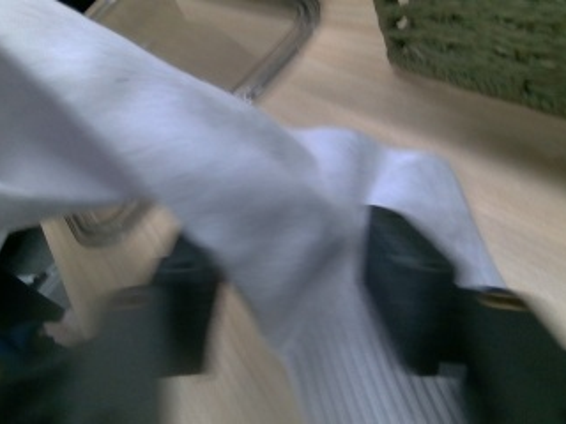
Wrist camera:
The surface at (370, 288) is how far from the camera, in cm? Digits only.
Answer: 9.4
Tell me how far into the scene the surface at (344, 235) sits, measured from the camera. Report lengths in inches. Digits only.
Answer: 4.5
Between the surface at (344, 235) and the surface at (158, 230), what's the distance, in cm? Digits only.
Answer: 11.9
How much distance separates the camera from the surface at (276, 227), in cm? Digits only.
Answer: 9.6
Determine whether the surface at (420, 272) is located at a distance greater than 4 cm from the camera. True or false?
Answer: True.
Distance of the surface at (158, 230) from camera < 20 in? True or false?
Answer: True.
